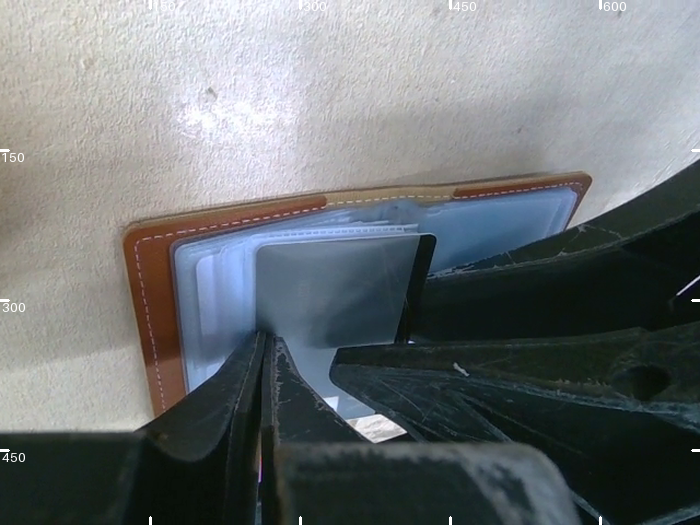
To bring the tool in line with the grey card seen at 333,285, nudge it right.
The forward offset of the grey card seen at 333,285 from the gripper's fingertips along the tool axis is 1.4 centimetres.
